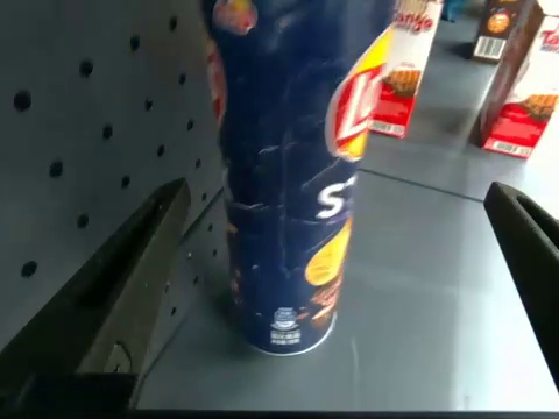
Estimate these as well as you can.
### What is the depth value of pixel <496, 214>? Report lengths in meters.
About 0.112 meters.

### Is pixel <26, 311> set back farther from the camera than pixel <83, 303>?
Yes.

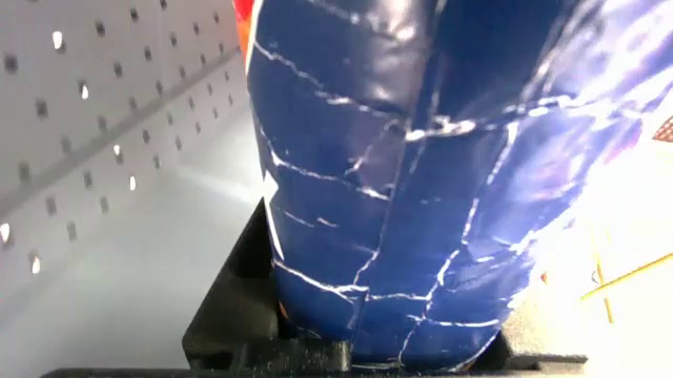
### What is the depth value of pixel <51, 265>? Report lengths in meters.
About 0.200 meters.

